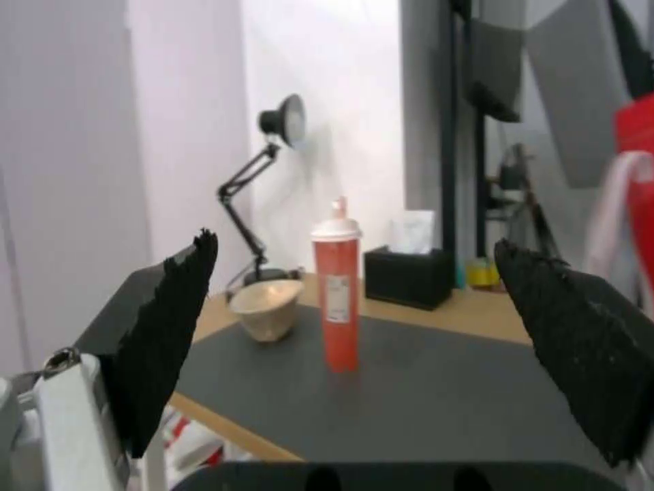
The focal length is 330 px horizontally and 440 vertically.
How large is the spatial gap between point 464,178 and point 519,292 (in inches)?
55.42

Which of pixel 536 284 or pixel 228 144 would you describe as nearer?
pixel 536 284

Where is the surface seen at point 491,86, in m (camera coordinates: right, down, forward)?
(0.473, -0.346, 0.949)

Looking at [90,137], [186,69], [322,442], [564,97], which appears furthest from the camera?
[564,97]

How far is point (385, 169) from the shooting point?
1.033 meters

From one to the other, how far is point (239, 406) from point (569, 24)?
1.788 meters

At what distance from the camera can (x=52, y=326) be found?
1.059m

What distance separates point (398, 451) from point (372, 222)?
72.2 cm

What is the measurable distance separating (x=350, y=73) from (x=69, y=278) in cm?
105.7

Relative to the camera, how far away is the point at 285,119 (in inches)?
38.74

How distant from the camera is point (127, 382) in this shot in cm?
7.2

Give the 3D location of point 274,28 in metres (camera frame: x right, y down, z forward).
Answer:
(-0.203, -0.613, 1.235)

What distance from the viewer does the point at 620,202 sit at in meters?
0.341

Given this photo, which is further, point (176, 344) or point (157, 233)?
point (157, 233)

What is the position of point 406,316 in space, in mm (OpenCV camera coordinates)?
(184, 125, 777)

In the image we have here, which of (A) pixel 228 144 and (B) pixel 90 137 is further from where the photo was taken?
(A) pixel 228 144

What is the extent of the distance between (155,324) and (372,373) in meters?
0.521

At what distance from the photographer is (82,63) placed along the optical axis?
1.075 metres

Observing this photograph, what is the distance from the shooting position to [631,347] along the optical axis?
73mm

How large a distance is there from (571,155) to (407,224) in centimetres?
151.2

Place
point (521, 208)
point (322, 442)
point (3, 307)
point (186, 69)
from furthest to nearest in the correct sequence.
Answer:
1. point (521, 208)
2. point (186, 69)
3. point (3, 307)
4. point (322, 442)

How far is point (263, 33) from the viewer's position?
126.8 centimetres

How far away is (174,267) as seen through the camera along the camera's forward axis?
93 millimetres
